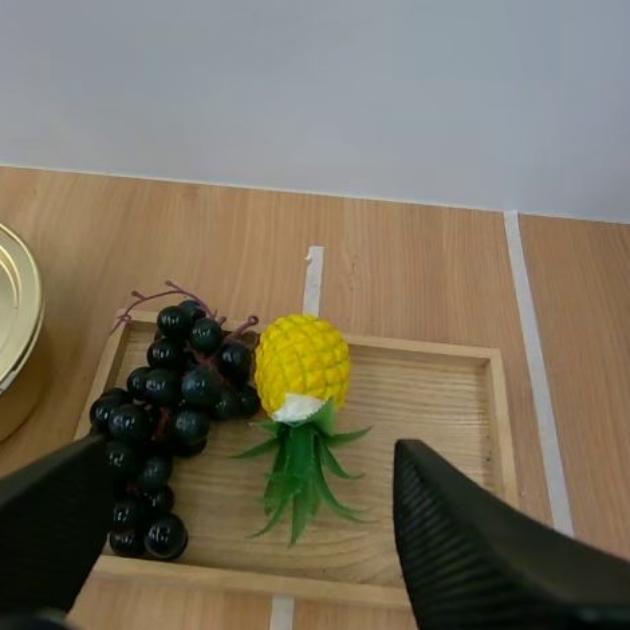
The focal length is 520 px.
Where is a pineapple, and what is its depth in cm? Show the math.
Location: (303, 363)
Endpoints: (274, 323), (318, 505)
Size in the image = √((318 - 274)² + (505 - 323)²) = 187 px
Real size ≈ 10.7 cm
Depth = focal length × real size / size in the image = 520 × 10.7 / 187 = 29.8 cm
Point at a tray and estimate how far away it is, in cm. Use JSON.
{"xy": [441, 398], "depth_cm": 34.6}
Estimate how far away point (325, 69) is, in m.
0.352
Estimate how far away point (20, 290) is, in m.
0.301
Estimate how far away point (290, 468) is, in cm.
27.6
